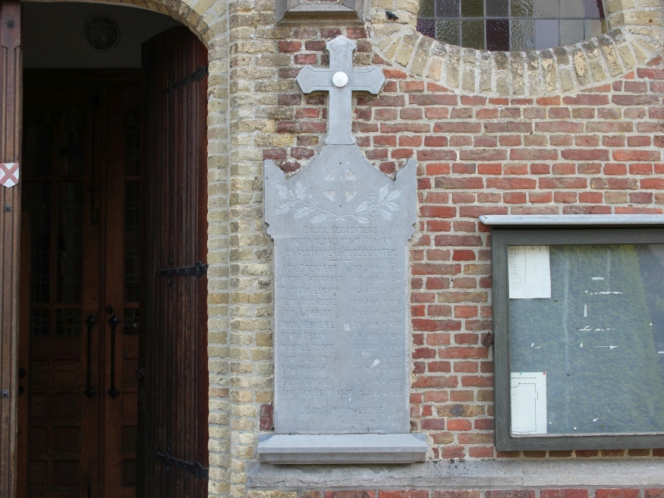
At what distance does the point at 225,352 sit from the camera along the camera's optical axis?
13.7ft

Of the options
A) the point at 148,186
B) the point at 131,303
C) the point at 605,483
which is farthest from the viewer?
the point at 131,303

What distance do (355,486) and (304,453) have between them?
33 cm

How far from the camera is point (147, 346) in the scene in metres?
4.90

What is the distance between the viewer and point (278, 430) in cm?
397

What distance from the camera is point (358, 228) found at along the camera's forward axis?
4.02 metres

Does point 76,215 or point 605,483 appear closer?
point 605,483

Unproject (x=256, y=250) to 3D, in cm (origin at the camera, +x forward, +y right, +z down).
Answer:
(406, -40, 1)

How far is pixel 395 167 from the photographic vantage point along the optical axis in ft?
13.5

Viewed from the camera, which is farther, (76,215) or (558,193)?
(76,215)

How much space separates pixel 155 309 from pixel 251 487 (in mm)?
1414

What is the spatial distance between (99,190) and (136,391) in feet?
5.23

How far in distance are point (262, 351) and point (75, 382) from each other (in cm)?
250

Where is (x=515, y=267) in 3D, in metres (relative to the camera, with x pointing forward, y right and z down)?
(4.06, 0.98, 0.10)

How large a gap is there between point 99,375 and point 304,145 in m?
2.87

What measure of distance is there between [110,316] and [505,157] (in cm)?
335

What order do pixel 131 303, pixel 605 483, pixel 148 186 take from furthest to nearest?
1. pixel 131 303
2. pixel 148 186
3. pixel 605 483

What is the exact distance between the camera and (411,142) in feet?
13.5

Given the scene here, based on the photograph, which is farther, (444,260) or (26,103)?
(26,103)

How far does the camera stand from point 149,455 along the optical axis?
15.9ft

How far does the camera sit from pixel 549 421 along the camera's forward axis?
402 cm

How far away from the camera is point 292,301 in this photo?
399cm

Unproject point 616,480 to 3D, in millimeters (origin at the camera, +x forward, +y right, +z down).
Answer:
(3988, 1492, 1212)
